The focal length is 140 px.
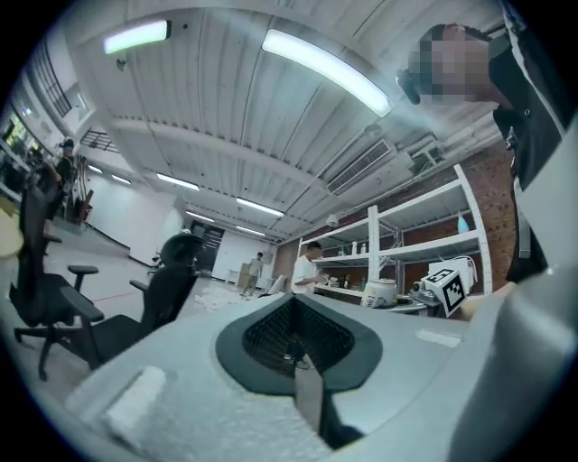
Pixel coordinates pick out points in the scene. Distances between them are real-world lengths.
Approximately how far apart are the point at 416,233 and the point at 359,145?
4.562 ft

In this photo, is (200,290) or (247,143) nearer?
(247,143)

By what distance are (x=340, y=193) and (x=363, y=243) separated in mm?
930

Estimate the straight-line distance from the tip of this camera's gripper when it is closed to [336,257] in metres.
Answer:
1.839

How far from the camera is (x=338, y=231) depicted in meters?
1.948

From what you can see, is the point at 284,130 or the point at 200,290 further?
the point at 200,290

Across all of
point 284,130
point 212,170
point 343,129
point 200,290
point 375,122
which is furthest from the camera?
point 200,290

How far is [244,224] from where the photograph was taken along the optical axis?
5227 millimetres

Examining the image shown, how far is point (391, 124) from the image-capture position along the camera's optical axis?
120.0 centimetres

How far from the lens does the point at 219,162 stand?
2443 millimetres

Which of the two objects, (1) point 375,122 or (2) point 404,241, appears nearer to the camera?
(1) point 375,122

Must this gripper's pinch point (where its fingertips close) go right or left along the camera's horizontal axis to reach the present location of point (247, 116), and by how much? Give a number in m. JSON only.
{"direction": "left", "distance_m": 0.590}

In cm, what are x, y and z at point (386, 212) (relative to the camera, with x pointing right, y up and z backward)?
(101.3, 13.8, -126.1)

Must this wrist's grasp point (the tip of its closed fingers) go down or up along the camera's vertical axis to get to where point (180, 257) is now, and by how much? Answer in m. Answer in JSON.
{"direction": "down", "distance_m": 0.085}

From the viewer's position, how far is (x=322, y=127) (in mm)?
1520

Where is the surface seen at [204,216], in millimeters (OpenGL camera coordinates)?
(-3371, 369, -4787)

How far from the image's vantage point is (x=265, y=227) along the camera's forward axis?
5464 mm

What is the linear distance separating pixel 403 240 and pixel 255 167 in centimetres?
271.6

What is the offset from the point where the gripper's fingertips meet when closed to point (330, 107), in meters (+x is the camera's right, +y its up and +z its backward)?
(0.444, 1.419, -1.139)

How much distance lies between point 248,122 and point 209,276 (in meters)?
5.669

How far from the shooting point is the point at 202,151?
215.2cm

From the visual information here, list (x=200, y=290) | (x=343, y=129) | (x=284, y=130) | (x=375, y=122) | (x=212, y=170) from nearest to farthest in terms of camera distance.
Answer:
(x=375, y=122), (x=343, y=129), (x=284, y=130), (x=212, y=170), (x=200, y=290)

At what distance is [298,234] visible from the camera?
481.0 cm

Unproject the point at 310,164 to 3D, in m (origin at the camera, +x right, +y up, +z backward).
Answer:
(0.326, 1.035, -2.181)

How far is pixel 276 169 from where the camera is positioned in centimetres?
218.5

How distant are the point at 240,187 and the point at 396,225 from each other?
3.240 m

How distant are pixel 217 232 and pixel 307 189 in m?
4.470
